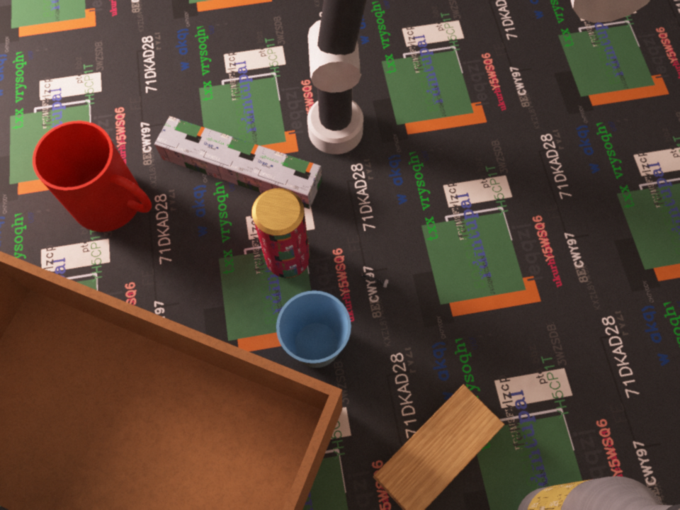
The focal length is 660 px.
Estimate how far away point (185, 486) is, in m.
0.697
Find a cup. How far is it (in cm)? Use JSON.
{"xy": [313, 328], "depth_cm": 75.9}
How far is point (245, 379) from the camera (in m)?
0.738
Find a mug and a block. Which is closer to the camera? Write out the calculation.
Mug: at (80, 163), depth ~ 80.6 cm
Block: at (438, 450), depth ~ 68.3 cm
Compare the depths: 68.3 < 80.6
Closer to the camera: block
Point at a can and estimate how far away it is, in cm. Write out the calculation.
Pixel: (282, 231)
Edges: (259, 238), (306, 227)
Apparent size = sqrt((306 - 259)**2 + (238 - 227)**2) = 48 px
True size ~ 4.9 cm
Depth = focal length * true size / apparent size = 660 * 4.9 / 48 = 67.4 cm
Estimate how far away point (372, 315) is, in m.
0.768
